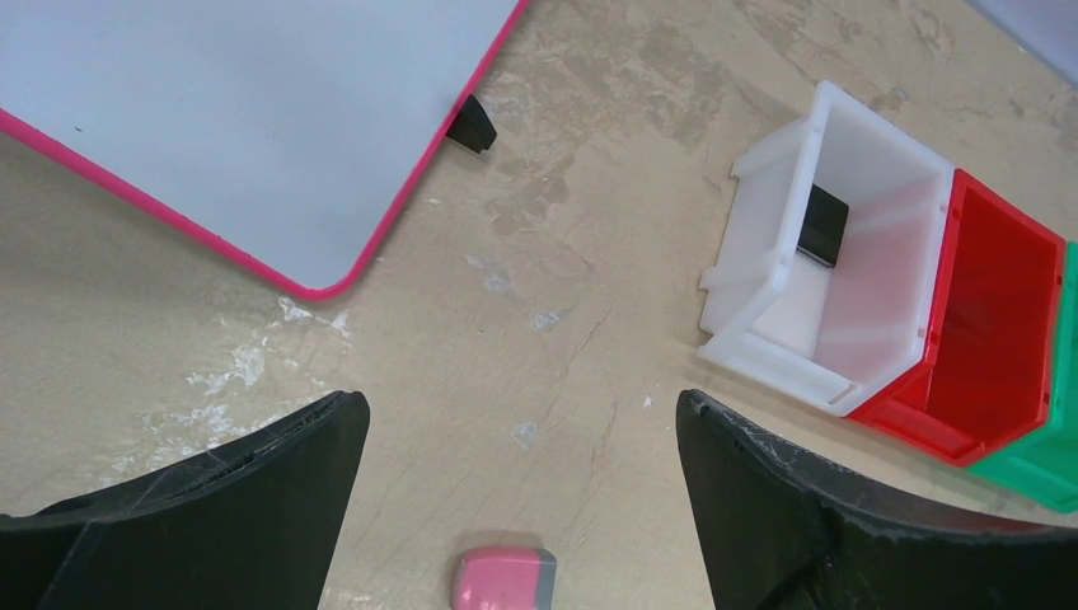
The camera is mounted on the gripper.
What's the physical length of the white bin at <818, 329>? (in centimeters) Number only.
19

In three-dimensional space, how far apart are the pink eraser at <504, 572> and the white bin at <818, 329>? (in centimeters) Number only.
29

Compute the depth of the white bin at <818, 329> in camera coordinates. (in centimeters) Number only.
41

